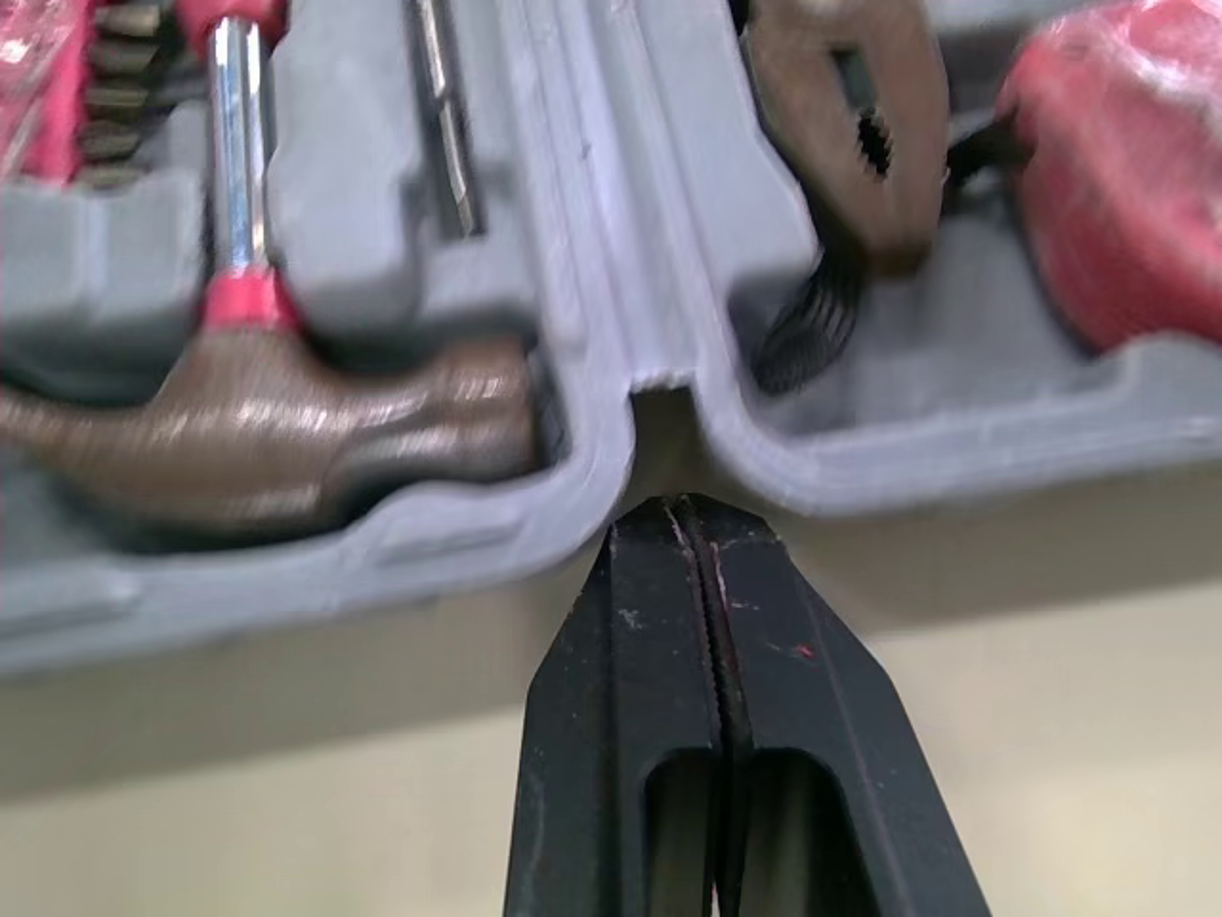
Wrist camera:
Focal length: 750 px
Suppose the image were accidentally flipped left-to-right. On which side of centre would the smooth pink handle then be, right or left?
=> right
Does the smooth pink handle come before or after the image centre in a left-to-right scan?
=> before
